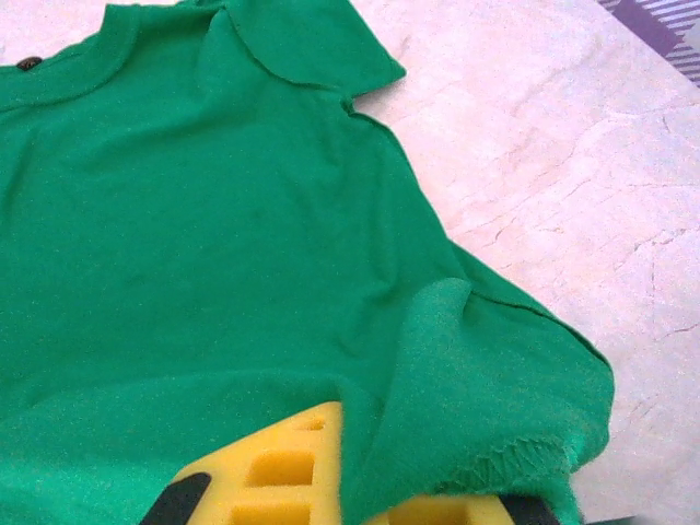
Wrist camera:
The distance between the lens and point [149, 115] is 32.9 centimeters.
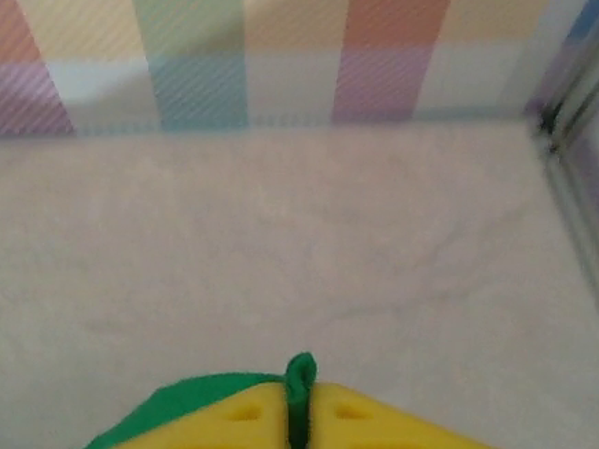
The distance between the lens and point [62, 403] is 39.4 centimeters.
